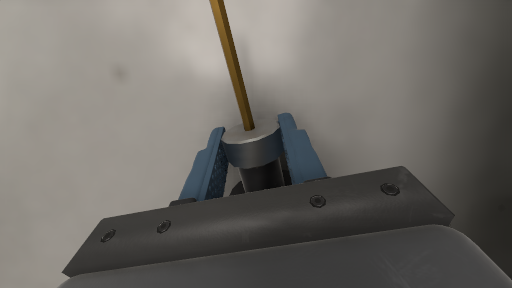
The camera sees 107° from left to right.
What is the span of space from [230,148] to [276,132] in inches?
1.23

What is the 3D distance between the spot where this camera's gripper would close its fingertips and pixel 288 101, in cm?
4.4

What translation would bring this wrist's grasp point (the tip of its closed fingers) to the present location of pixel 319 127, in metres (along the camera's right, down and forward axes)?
(0.059, -0.005, 0.021)

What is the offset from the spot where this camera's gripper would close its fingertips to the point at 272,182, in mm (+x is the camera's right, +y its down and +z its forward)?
(14, 37, -17)

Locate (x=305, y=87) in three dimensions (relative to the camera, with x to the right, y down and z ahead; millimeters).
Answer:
(43, -49, 165)

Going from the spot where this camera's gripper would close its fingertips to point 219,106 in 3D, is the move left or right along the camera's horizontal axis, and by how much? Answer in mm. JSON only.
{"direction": "left", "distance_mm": 31}

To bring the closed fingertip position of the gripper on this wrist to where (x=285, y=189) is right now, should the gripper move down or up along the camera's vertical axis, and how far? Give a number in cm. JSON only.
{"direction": "down", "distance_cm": 2.6}

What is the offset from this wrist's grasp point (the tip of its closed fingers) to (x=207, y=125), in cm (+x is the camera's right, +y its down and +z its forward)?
(-4.3, -0.7, 2.6)

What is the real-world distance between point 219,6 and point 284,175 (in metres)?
0.128

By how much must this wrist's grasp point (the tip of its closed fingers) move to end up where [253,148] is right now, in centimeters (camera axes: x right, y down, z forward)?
(0.1, 1.3, -3.5)

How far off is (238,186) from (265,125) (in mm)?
66

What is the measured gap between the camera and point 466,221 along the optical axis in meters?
0.188

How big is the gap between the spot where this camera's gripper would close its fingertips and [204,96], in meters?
0.058

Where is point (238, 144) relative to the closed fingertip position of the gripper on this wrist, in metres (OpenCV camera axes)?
(-0.009, 0.010, -0.036)

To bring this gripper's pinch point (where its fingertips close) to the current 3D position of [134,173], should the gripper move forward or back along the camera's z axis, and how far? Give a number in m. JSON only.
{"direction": "forward", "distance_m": 0.044}

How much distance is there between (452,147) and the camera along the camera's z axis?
17.1cm

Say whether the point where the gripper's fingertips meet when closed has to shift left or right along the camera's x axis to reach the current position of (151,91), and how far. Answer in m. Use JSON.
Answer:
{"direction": "left", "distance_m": 0.092}

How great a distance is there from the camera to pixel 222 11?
10.3 cm

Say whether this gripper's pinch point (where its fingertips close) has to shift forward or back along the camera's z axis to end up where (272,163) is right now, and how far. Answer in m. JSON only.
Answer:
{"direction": "back", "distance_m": 0.021}

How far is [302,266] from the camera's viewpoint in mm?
44
